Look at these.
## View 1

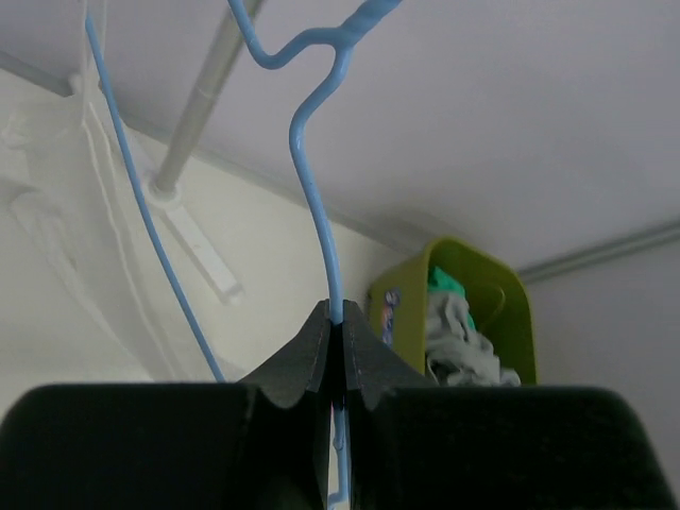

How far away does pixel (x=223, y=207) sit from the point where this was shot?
Its depth is about 65.0 cm.
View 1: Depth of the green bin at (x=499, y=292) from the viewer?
Close to 80.4 cm.
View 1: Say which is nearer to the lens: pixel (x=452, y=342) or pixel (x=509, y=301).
Closer: pixel (x=452, y=342)
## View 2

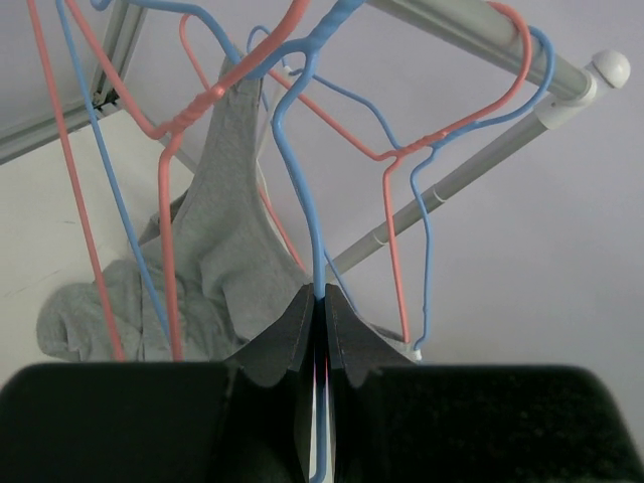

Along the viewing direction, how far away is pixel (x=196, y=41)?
56.1 cm, roughly.
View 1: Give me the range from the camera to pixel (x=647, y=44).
Estimated at 45.3 cm.
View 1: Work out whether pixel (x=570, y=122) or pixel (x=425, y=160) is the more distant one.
Pixel (x=425, y=160) is further away.
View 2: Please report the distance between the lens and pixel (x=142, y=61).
Roughly 61.8 cm from the viewpoint.
